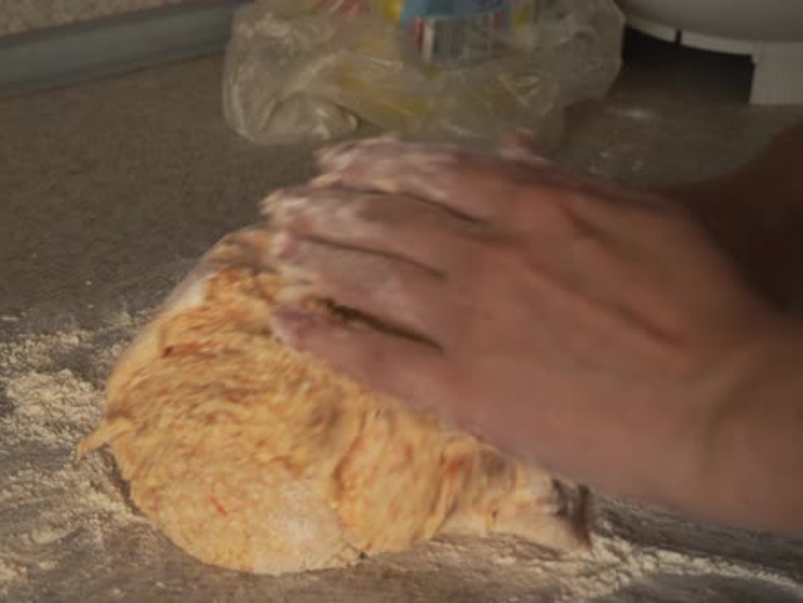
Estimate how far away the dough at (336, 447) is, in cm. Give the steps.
Edges: (217, 243), (585, 547)
Physical span: about 13.3 cm
Apparent span = sqrt((585 - 217)^2 + (547 - 243)^2) = 477 px
Focal length: about 1940 px
Distance from the camera = focal length * physical span / apparent span = 1940 * 13.3 / 477 = 54.1 cm
